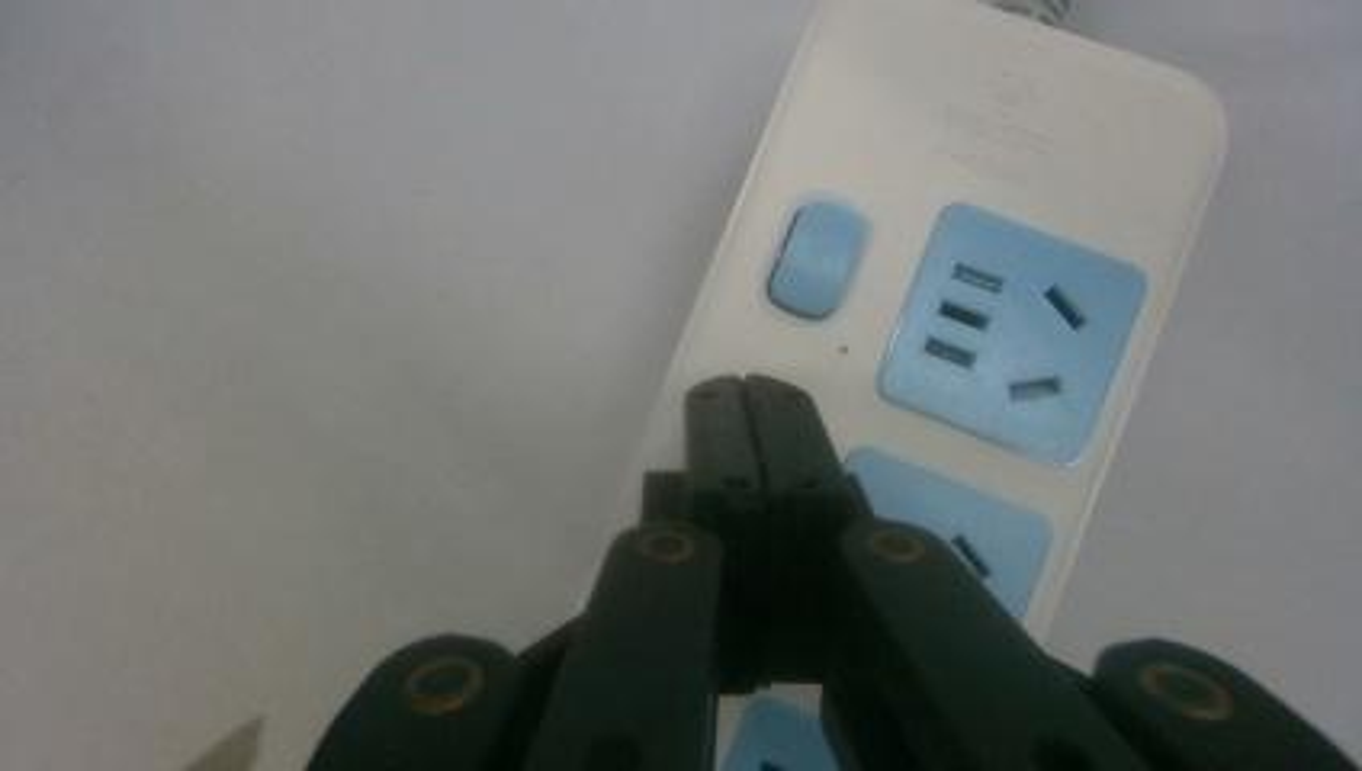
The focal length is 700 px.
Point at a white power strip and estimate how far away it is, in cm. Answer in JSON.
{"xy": [942, 281], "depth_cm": 11.3}
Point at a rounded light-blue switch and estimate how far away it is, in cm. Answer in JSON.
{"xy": [823, 239], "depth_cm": 11.3}
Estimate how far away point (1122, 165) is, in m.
0.112
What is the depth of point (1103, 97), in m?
0.113
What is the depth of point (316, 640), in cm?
14.7
